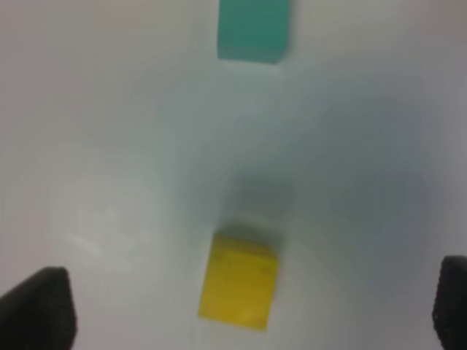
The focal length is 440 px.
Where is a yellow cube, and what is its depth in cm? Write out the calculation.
Pixel: (242, 267)
Edges: (231, 324), (248, 241)
Size in pixels = √((248 - 231)² + (324 - 241)²) = 85 px
Physical size ≈ 5.1 cm
Depth = focal length × physical size / size in pixels = 440 × 5.1 / 85 = 26.4 cm
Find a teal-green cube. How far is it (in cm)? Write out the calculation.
Pixel: (253, 25)
Edges: (218, 31), (287, 31)
Size in pixels = 287 - 218 = 69 px
Physical size ≈ 3.9 cm
Depth = focal length × physical size / size in pixels = 440 × 3.9 / 69 = 24.9 cm
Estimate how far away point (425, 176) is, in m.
0.28
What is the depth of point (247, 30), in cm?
24.6
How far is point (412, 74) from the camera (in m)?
0.29
